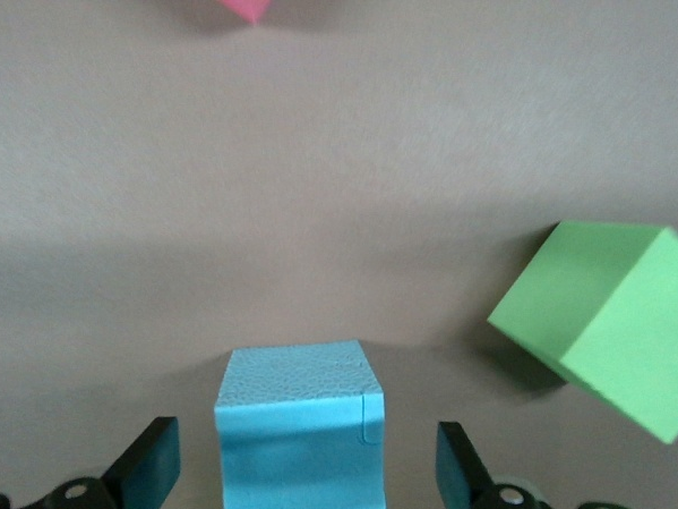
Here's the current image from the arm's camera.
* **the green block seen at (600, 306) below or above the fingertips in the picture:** above
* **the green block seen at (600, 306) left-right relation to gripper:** right
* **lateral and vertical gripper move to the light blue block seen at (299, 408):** left: 0.1 inches, then up: 0.9 inches
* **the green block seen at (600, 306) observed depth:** 6.2 inches
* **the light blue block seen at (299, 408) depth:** 5.5 inches
